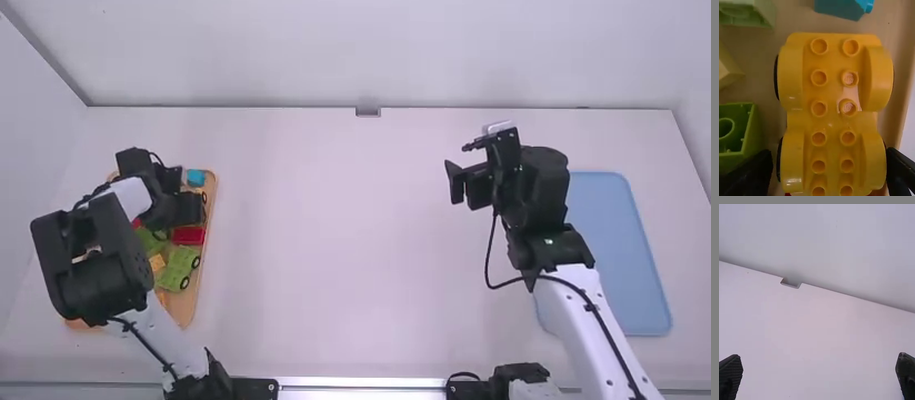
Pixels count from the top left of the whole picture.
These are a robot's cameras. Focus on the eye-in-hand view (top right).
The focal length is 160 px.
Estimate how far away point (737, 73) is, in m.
0.092
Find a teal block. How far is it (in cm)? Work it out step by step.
Location: (836, 8)
Endpoints: (814, 10), (871, 10)
Size in pixels = 871 − 814 = 57 px
True size ≈ 3.5 cm
Depth = focal length × true size ÷ size in pixels = 160 × 3.5 ÷ 57 = 9.8 cm
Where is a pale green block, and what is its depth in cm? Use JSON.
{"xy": [738, 12], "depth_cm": 8.1}
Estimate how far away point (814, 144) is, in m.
0.082
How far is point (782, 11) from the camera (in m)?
0.099
